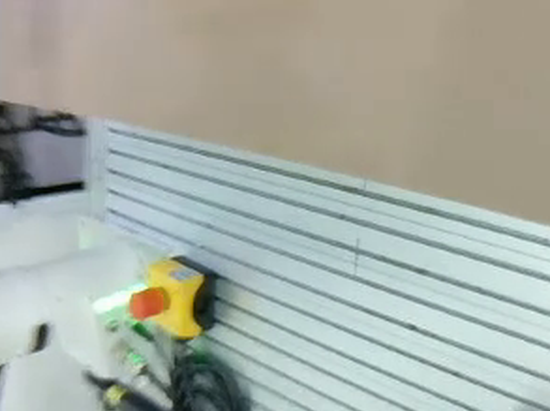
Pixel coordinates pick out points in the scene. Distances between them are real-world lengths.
Input: How far from pixel (188, 209) is pixel (434, 184)?
Output: 480 millimetres.
Input: camera to pixel (205, 408) distance pls
Output: 882 millimetres.
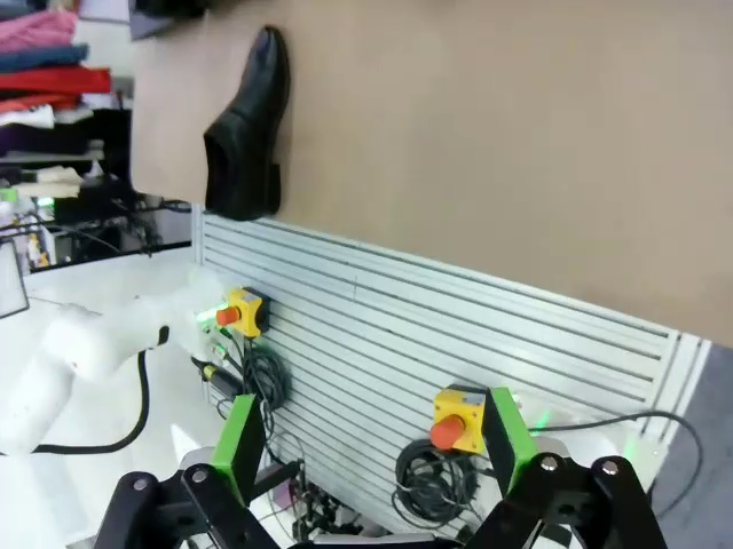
Input: How far from pixel (345, 205) is pixel (77, 102)?
Output: 1745 millimetres.
Input: camera to pixel (331, 169) distance pls
Output: 491 millimetres.
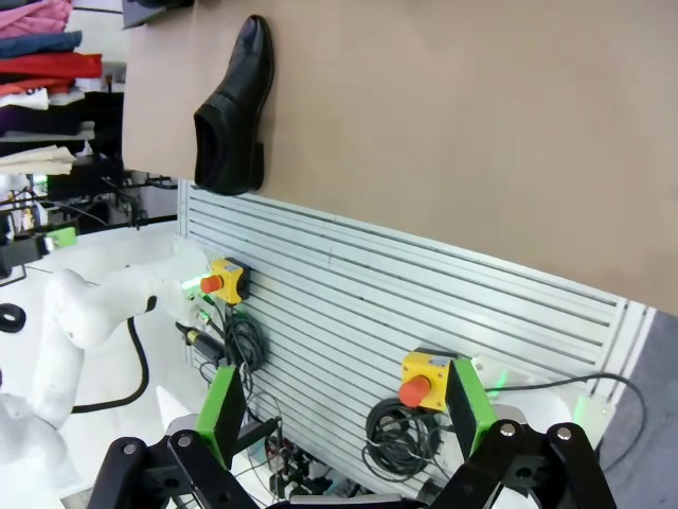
Input: How far from pixel (582, 79) is pixel (153, 204)?
Output: 2962 millimetres.
Input: camera to pixel (331, 368) distance pls
Output: 755 millimetres.
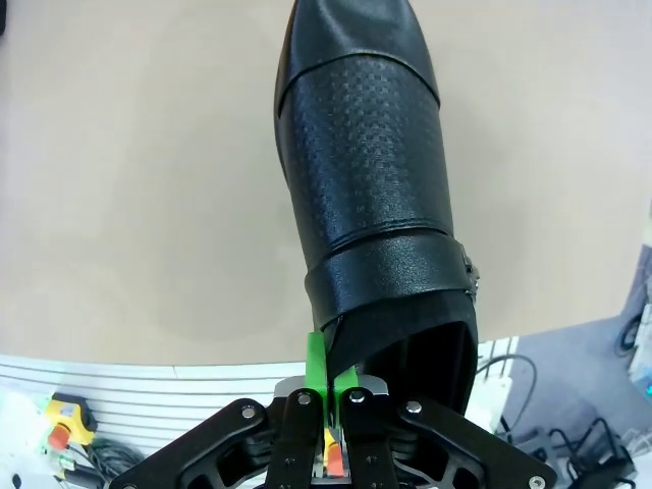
Input: How far from pixel (369, 66) is pixel (571, 354)?
Output: 1932 millimetres.
Input: camera to pixel (379, 224) distance pls
Output: 118 millimetres.
